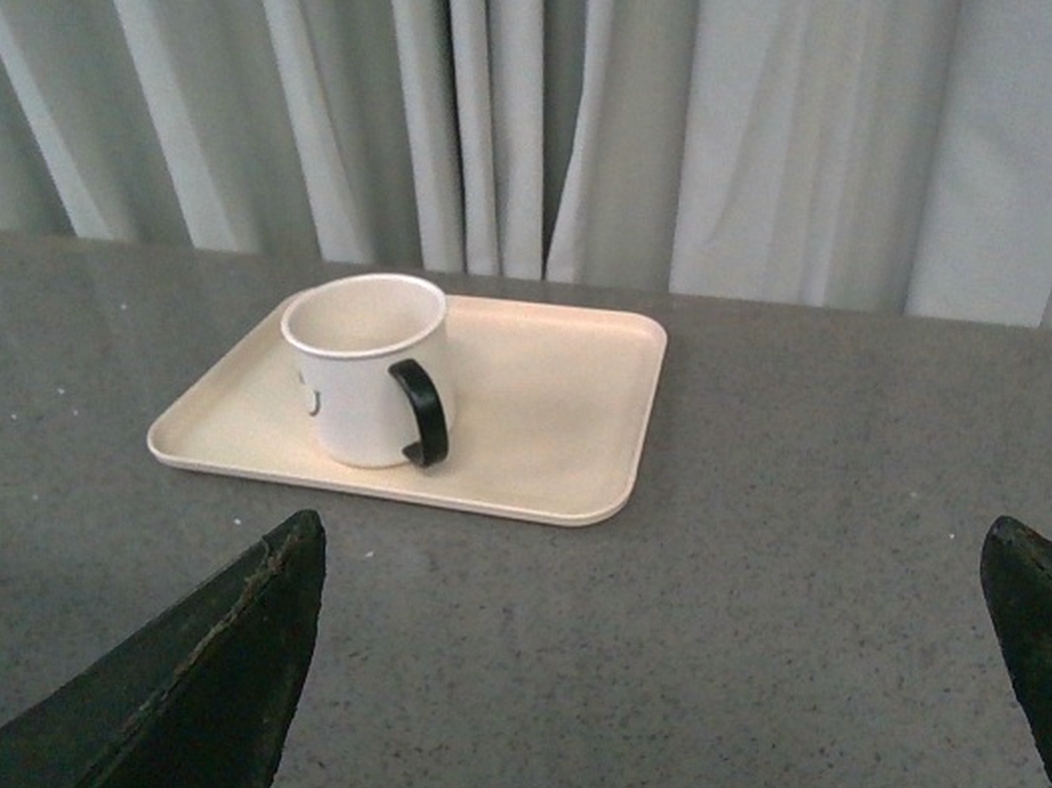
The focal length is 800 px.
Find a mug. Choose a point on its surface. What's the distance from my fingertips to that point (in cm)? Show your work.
Where the fingertips would meet: at (651, 538), depth ≈ 10.0 cm
Mug: at (364, 332), depth ≈ 50.4 cm
Ahead = object depth - fingertip depth = 50.4 - 10.0 = 40.4 cm
Right of the fingertips ≈ -15.1 cm
Down from the fingertips ≈ -4.1 cm
Distance = sqrt(ahead^2 + right^2 + down^2) = sqrt(40.4^2 + (-15.1)^2 + (-4.1)^2) = 43.3 cm
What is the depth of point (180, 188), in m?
0.724
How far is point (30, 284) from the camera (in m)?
0.702
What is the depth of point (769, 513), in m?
0.451
